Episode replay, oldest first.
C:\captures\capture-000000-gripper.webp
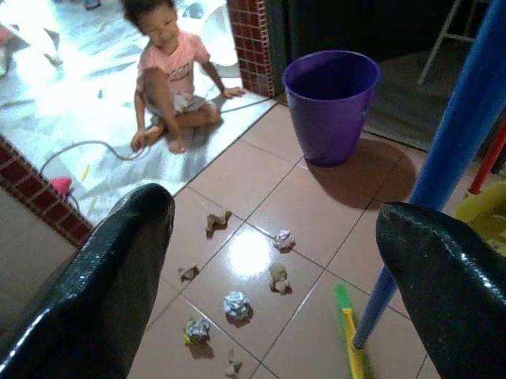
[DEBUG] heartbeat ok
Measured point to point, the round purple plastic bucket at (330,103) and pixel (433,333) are 81.3 cm apart.
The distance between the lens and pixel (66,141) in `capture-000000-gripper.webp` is 130.1 cm.
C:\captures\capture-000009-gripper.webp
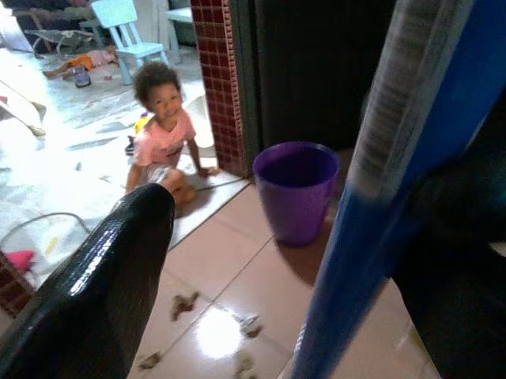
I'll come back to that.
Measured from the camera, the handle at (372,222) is 7.7 cm away.
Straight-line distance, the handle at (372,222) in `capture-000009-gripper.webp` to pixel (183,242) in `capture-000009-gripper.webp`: 108.8 cm.
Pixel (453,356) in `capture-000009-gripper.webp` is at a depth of 6.7 cm.
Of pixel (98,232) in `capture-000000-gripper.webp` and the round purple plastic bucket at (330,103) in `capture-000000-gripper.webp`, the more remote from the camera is the round purple plastic bucket at (330,103) in `capture-000000-gripper.webp`.
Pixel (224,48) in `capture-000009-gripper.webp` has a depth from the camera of 109.2 cm.
